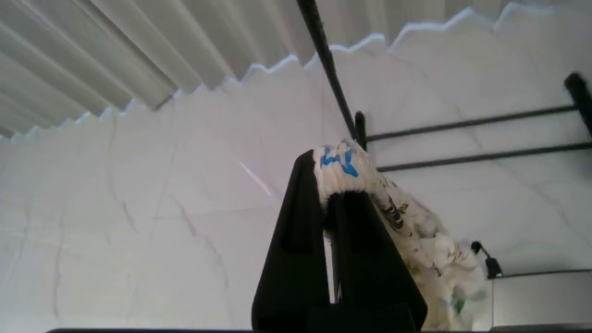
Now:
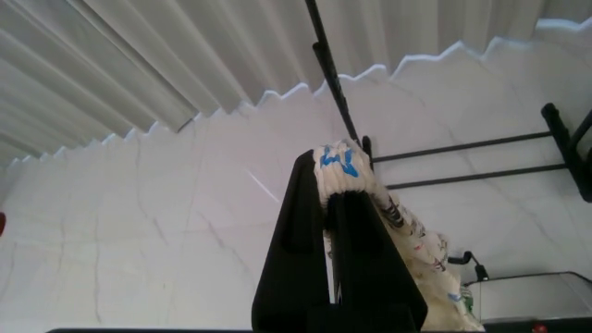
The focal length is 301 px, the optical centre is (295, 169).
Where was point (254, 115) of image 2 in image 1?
[238, 91]
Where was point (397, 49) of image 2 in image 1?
[398, 16]
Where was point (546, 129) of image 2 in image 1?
[569, 102]
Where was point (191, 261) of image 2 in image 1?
[160, 249]
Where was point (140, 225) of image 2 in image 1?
[109, 209]
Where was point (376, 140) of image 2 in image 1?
[371, 116]
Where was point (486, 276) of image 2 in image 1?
[499, 271]
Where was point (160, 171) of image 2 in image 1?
[135, 152]
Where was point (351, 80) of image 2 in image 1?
[346, 52]
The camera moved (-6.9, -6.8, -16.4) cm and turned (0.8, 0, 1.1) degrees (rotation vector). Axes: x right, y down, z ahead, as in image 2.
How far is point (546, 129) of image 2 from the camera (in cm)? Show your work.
In image 1: (569, 102)
Lens distortion: small
Without the rotation = (569, 102) rotated by (-0.8, 0, -1.1) degrees = (567, 101)
Shift in y = 101 − 129 = -28 px
Pixels from centre = 101 − 169 = -68 px
Depth = (focal length × move down − pixels from centre × move ahead) ÷ shift = (301 × (-6.8) − (-68) × (-16.4)) ÷ (-28) = (-2046.8 − 1115.2) ÷ (-28) = -3162 ÷ (-28) = 112.9 cm
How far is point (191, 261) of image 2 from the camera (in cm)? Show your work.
In image 1: (160, 249)
Lens distortion: small
Without the rotation = (160, 249) rotated by (-0.8, 0, -1.1) degrees = (161, 256)
Shift in x = 161 − 191 = -30 px
Pixels from centre = 161 − 295 = -134 px
Depth = (focal length × move right − pixels from centre × move ahead) ÷ shift = (301 × (-6.9) − (-134) × (-16.4)) ÷ (-30) = (-2076.9 − 2197.6) ÷ (-30) = -4274.5 ÷ (-30) = 142.5 cm
